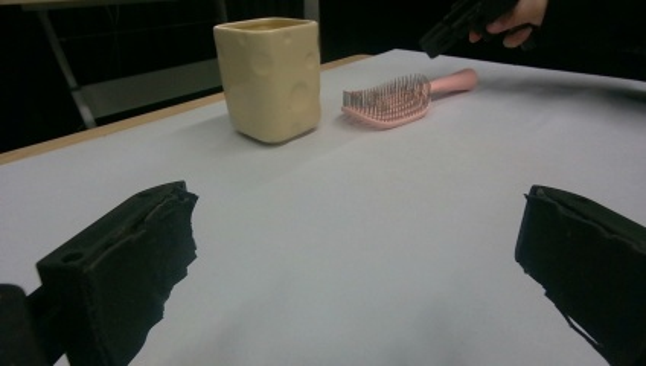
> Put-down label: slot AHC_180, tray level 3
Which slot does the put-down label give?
Slot AHC_180
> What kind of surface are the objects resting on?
They are on a flat white tabletop.
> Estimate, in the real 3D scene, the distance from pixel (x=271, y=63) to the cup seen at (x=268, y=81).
Roughly 0.017 meters.
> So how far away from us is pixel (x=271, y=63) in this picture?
Somewhere near 0.298 meters.
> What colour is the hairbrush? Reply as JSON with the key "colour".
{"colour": "pink"}
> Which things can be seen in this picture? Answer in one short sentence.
There is a cream square cup, a pink hairbrush, dark gripper jaws at the edges, and a hand holding a black object.
